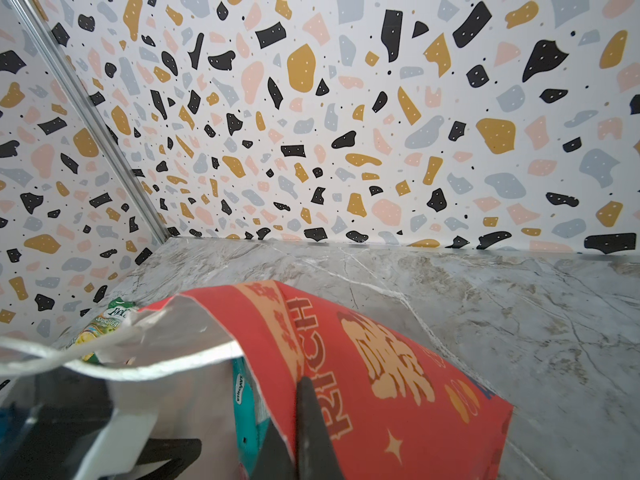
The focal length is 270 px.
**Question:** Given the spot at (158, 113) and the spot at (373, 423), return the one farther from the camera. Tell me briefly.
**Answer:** Looks like the spot at (158, 113).

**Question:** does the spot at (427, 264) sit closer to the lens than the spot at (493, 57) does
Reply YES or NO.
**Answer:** NO.

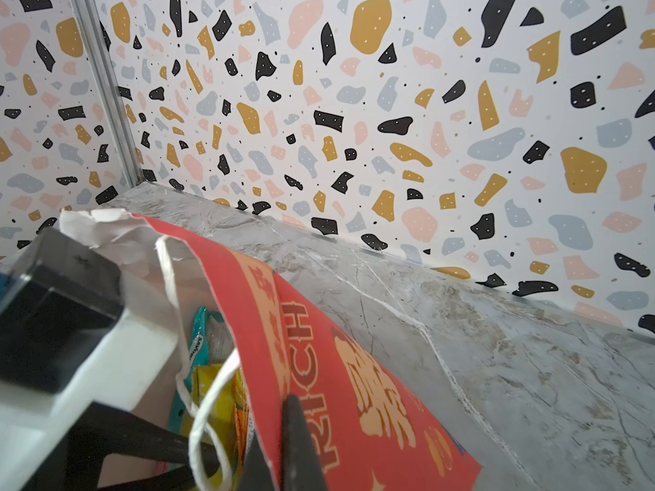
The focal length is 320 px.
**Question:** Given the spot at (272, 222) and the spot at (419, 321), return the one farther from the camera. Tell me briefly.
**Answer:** Looks like the spot at (272, 222).

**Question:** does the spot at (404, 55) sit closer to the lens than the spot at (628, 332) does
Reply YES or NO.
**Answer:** YES.

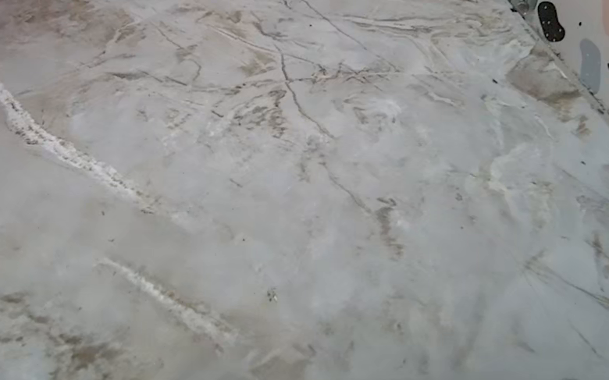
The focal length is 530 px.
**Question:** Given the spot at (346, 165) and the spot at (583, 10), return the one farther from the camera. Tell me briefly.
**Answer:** Looks like the spot at (583, 10).

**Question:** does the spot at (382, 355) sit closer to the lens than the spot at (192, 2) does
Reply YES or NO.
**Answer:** YES.

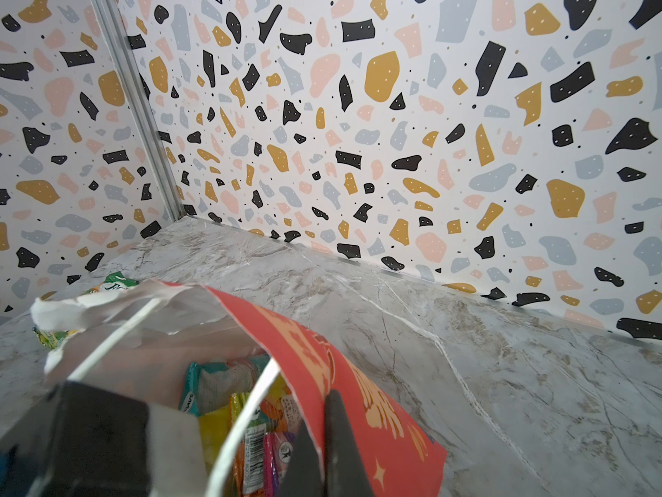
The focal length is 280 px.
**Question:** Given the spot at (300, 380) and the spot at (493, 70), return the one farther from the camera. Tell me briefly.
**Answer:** Looks like the spot at (493, 70).

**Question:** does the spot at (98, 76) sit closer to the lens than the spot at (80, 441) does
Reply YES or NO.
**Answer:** NO.

